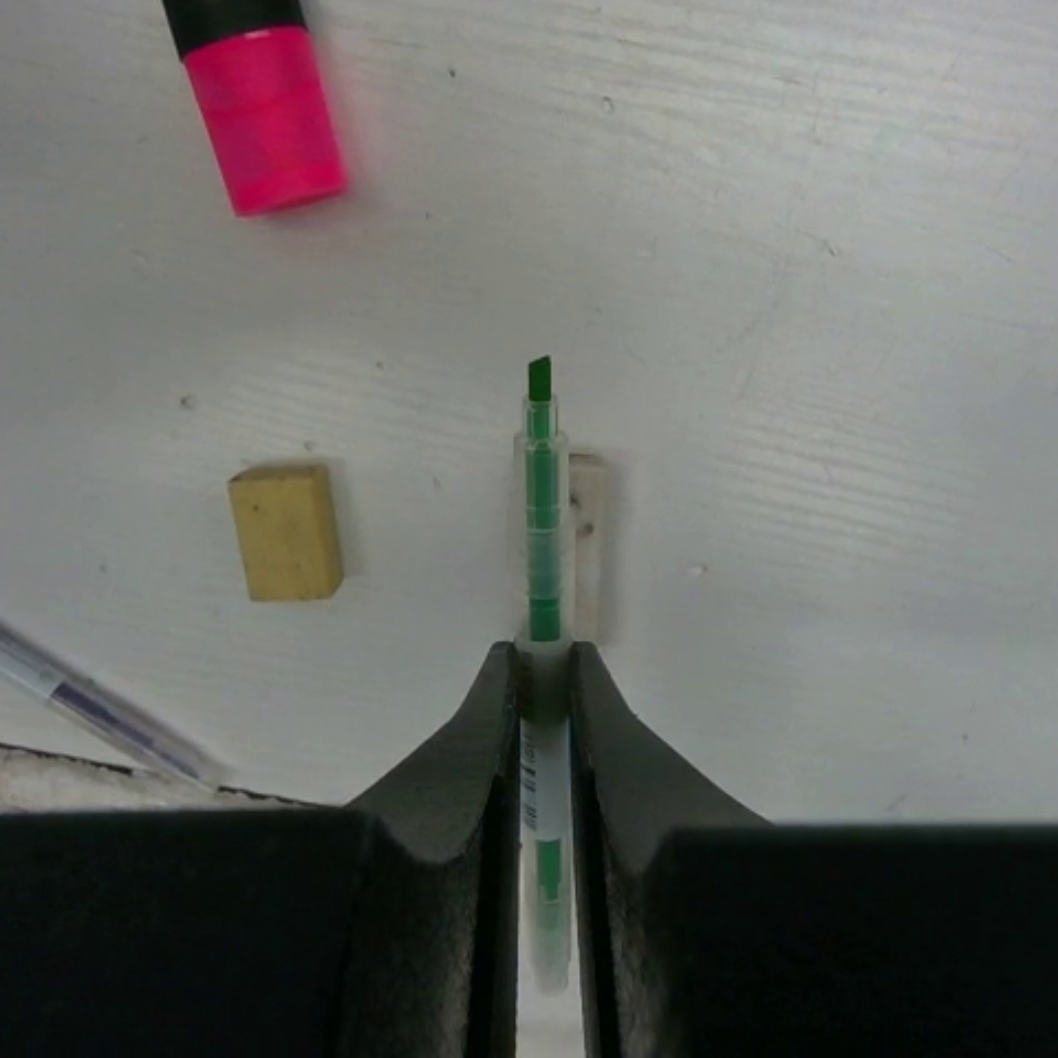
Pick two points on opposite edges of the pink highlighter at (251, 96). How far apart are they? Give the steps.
Physical size ≈ 2.5 cm
Edge pixels: (201, 111), (317, 78)
Size in pixels = sqrt((317 - 201)^2 + (111 - 78)^2) = 121 px
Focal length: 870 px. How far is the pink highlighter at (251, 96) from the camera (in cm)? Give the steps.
Depth = focal length * physical size / size in pixels = 870 * 2.5 / 121 = 18.0 cm
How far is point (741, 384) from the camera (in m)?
0.207
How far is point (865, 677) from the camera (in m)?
0.232
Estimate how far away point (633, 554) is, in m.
0.224
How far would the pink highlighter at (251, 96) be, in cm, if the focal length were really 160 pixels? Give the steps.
Depth = focal length * physical size / size in pixels = 160 * 2.5 / 121 = 3.3 cm
